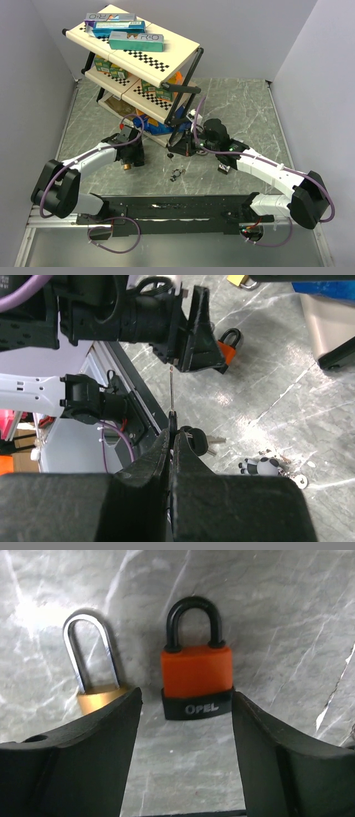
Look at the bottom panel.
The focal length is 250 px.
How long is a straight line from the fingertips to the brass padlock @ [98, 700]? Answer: roughly 0.05 m
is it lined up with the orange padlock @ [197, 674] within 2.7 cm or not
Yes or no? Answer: yes
